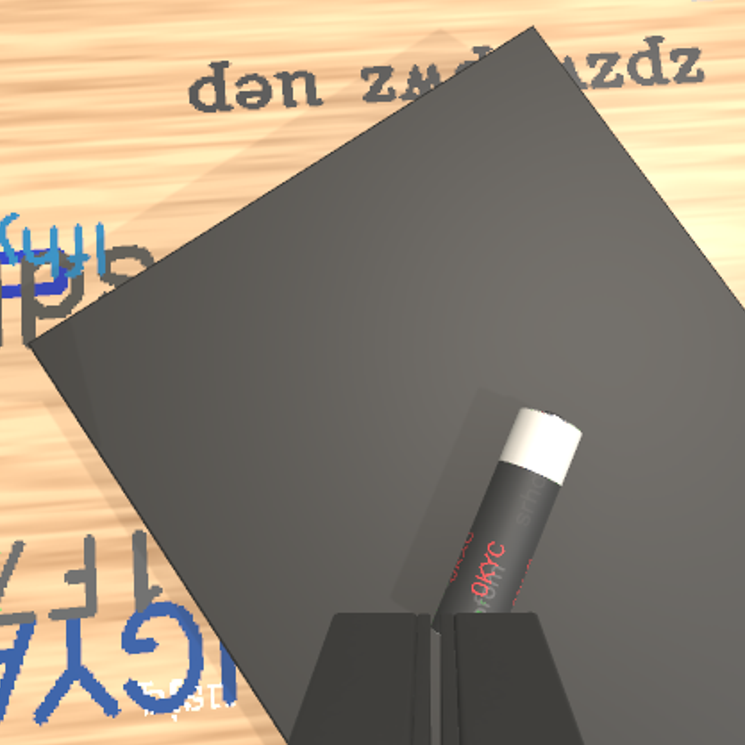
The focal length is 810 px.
**Tell me if the tool tip is pointed at the spot at (81, 610) with no more than 5cm of miss. True or false?**
False

**Tell me if the tool tip is pointed at the box near (395, 404) with no more than 3cm of miss. True or false?**
True

**Tell me if the tool tip is pointed at the spot at (436, 170) with no more than 4cm of miss. True or false?**
False

**Tell me if the tool tip is pointed at the battery near (511, 515) with no more than 3cm of miss. True or false?**
True

**Please estimate the fingertips' distance from the spot at (440, 497). Measure in cm. Roughly is fine. Answer in a sentence.**
I'd put it at 10cm.

